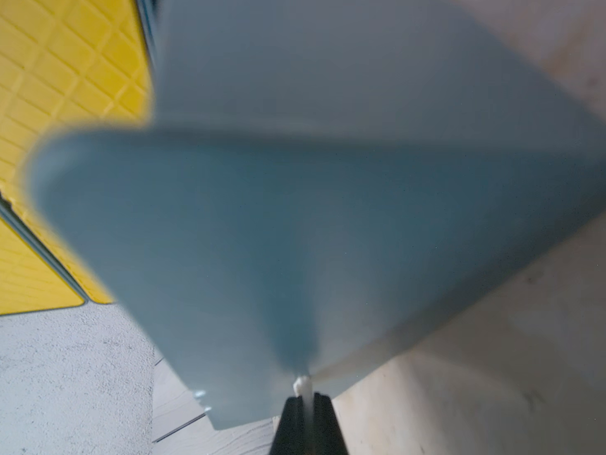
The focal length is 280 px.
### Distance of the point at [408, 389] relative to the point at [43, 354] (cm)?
approx. 68.8 centimetres

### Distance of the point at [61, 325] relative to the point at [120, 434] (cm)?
approx. 22.4 centimetres

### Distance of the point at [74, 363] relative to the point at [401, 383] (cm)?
approx. 65.9 centimetres

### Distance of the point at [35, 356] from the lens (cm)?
approx. 51.0 centimetres

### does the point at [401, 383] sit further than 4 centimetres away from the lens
yes

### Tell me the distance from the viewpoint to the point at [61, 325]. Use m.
approx. 0.540 metres

